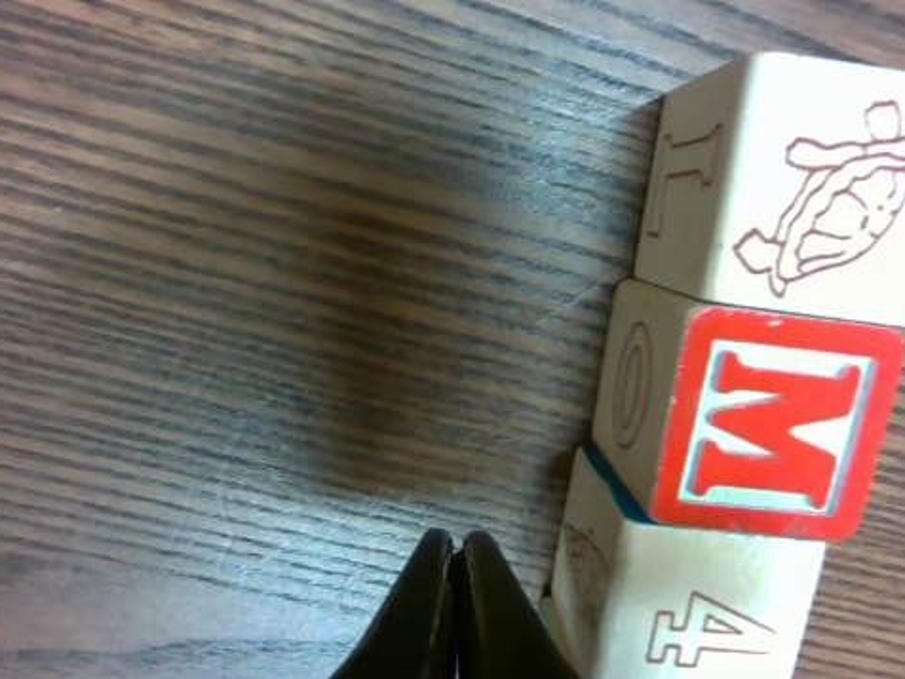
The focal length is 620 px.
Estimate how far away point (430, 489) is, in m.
0.112
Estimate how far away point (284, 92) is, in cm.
9.7
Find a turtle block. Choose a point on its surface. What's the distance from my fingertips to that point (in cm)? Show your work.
Where the fingertips would meet: at (453, 566), depth ≈ 9.5 cm
Turtle block: at (812, 149), depth ≈ 7.4 cm
Forward = object depth - fingertip depth = 7.4 - 9.5 = -2.1 cm
Right of the fingertips ≈ 4.3 cm
Down from the fingertips ≈ -5.8 cm
Straight-line distance = √(forward² + right² + down²) = √((-2.1)² + 4.3² + (-5.8)²) = 7.5 cm
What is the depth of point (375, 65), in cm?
9.7
